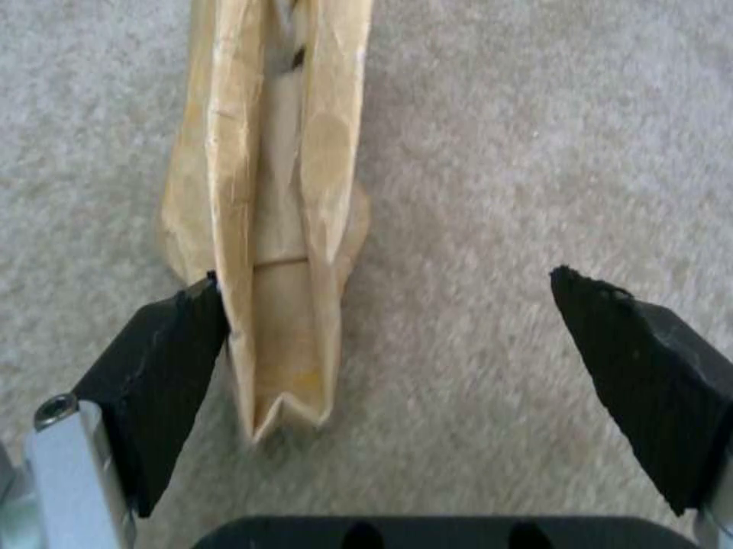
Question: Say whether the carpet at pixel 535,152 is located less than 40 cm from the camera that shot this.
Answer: Yes.

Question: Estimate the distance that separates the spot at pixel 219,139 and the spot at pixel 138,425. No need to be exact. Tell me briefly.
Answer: About 6 cm, straight-line.

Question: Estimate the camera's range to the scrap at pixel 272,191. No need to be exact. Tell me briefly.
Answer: It's 12 cm away.

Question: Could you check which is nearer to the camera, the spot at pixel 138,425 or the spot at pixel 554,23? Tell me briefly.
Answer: That's the spot at pixel 138,425.

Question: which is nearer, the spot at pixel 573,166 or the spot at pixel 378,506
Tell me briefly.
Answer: That would be the spot at pixel 378,506.

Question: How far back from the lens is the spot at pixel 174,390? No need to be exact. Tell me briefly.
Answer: It's 9 cm away.

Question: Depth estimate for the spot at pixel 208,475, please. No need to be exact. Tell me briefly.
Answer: Roughly 11 cm from the viewpoint.

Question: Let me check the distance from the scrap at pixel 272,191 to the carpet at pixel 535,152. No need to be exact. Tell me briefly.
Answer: About 14 cm.

